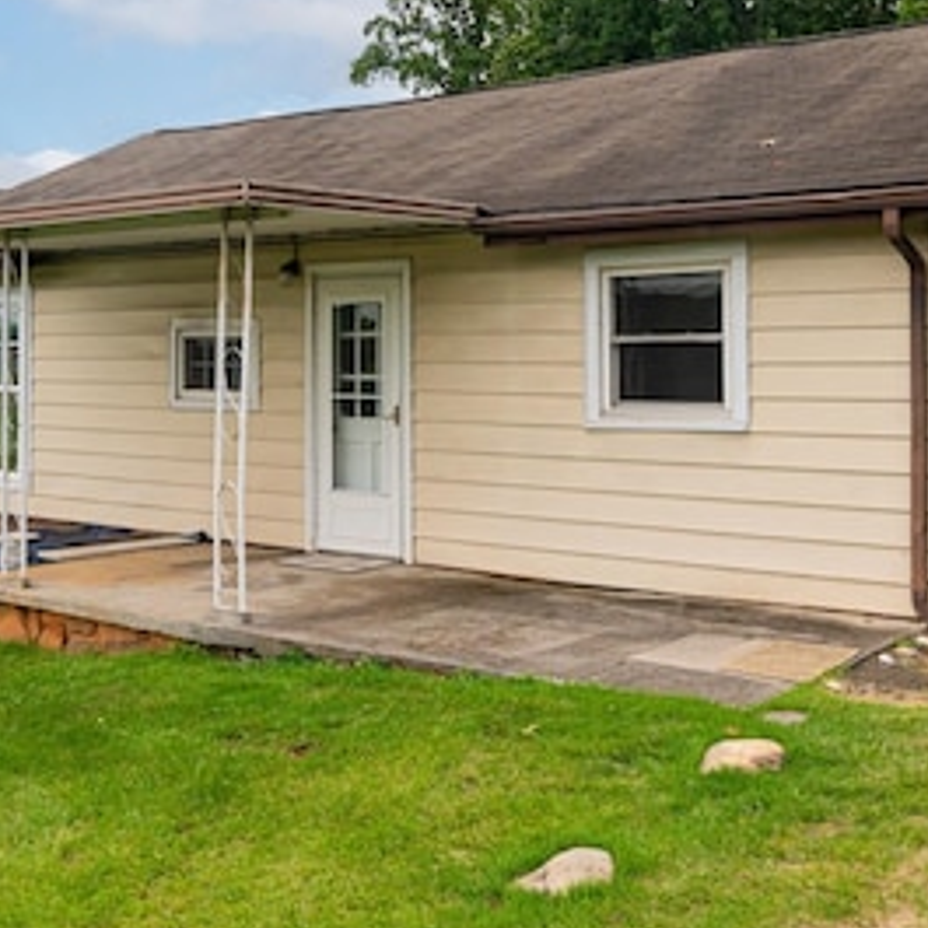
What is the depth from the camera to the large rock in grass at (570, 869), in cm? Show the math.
Edges: (513, 886), (615, 859)
Physical size across the view ≈ 30.2 cm
Size in the image = √((615 − 513)² + (886 − 859)²) = 106 px
Focal length ≈ 1310 px
Depth = focal length × physical size ÷ size in the image = 1310 × 30.2 ÷ 106 = 373.2 cm
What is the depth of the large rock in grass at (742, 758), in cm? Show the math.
Edges: (701, 756), (785, 755)
Physical size across the view ≈ 29.6 cm
Size in the image = √((785 − 701)² + (756 − 755)²) = 84 px
Depth = focal length × physical size ÷ size in the image = 1310 × 29.6 ÷ 84 = 461.6 cm
